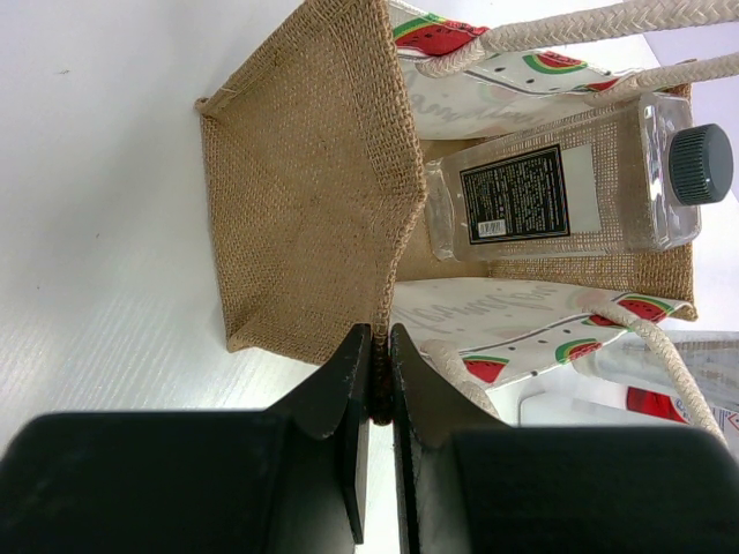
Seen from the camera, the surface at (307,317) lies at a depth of 19.8cm.
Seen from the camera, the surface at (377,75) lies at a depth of 13.5cm.
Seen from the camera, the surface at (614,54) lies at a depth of 49.0cm.
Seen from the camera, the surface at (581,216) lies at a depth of 23.5cm.
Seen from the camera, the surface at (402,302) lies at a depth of 26.6cm.
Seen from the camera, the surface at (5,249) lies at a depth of 20.0cm.
